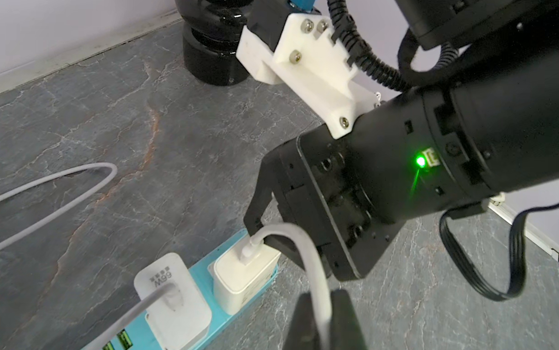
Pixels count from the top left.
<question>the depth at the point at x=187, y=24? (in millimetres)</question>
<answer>roughly 366 mm</answer>
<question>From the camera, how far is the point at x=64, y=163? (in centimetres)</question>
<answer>roughly 31.8 cm</answer>
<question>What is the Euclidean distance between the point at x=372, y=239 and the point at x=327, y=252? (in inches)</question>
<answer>roughly 0.9 in</answer>
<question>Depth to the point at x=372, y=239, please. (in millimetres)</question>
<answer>roughly 139 mm</answer>
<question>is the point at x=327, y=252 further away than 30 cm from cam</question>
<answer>no</answer>
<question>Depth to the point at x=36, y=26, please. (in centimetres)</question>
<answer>roughly 35.8 cm</answer>
